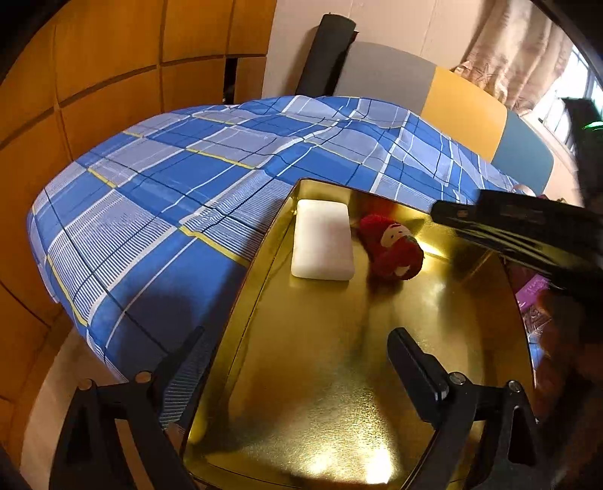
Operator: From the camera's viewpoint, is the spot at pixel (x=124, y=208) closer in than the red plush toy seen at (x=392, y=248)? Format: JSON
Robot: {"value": false}
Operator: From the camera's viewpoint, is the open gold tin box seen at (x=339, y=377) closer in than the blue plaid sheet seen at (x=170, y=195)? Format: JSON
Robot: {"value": true}
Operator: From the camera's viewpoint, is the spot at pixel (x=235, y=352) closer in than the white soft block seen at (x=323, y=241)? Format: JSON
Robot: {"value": true}
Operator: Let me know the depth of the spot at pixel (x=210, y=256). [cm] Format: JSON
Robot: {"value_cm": 21.8}
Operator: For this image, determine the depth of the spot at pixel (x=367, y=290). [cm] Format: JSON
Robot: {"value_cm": 21.7}
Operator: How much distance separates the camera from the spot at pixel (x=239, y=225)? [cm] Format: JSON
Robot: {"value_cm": 25.4}
